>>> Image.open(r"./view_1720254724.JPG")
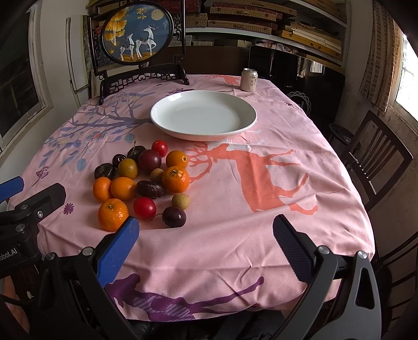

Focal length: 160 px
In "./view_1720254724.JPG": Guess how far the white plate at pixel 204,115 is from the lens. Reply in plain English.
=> 39.3 centimeters, roughly.
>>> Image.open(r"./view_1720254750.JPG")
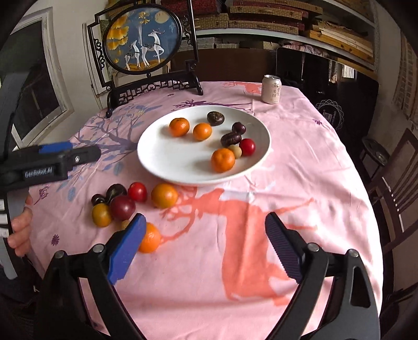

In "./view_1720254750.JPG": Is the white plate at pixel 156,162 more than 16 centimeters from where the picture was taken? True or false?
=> True.
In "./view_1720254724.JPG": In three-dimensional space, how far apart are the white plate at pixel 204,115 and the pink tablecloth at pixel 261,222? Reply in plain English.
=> 29.9 centimeters
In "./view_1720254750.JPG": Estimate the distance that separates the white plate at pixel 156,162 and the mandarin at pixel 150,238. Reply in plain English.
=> About 15.3 centimeters, straight-line.
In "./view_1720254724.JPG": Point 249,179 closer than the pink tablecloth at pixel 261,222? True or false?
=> False.
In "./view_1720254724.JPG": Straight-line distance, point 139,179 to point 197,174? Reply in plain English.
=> Somewhere around 9.8 centimeters.
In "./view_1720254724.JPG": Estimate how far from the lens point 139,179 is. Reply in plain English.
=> Estimated at 25.1 centimeters.
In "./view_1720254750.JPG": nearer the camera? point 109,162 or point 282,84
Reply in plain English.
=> Point 109,162 is nearer the lens.
